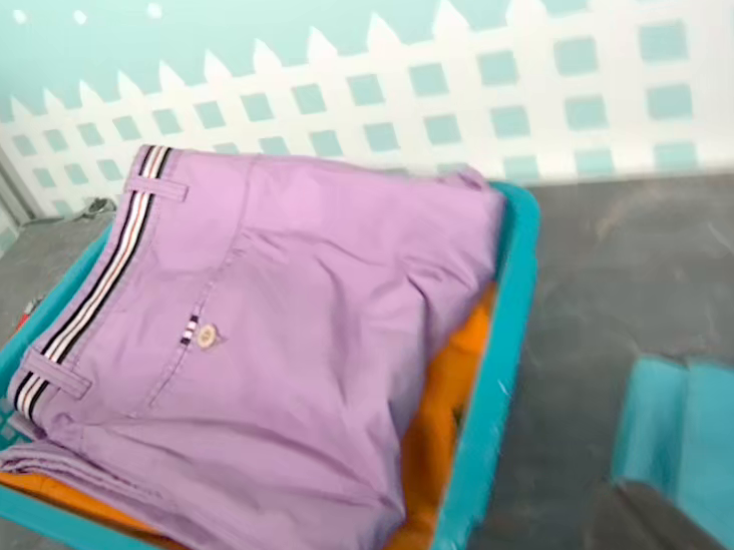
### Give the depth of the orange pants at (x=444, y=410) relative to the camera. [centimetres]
38.0

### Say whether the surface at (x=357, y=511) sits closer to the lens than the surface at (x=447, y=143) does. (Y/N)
Y

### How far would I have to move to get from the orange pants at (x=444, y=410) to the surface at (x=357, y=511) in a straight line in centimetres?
7.8

